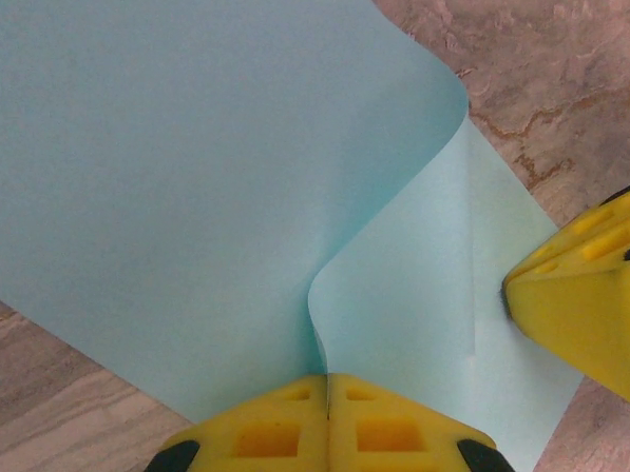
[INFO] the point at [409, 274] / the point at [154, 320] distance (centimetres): 6
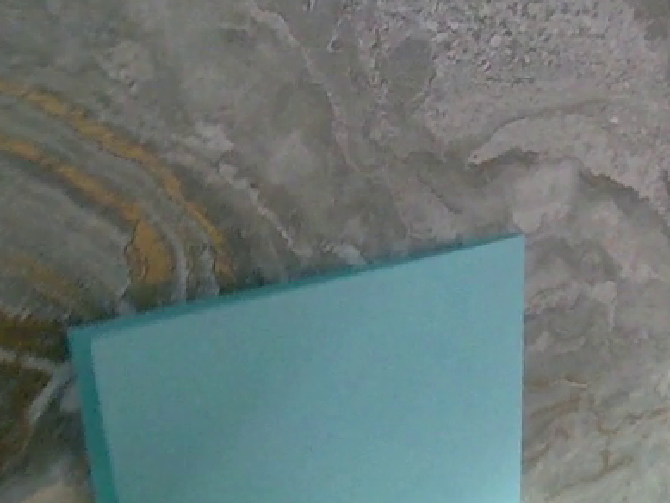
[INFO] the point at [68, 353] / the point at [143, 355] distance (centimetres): 1
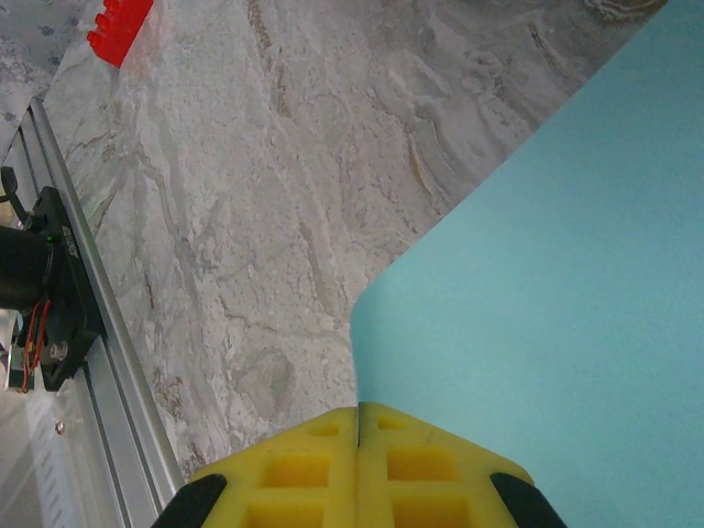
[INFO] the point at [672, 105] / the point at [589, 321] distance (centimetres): 6
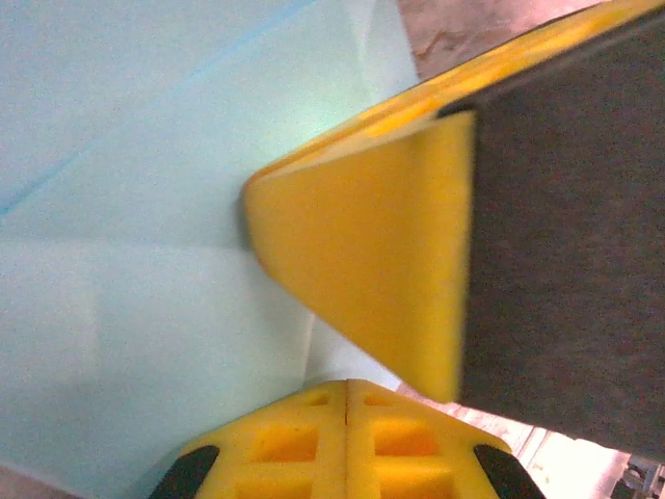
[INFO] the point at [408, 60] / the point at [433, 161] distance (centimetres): 6
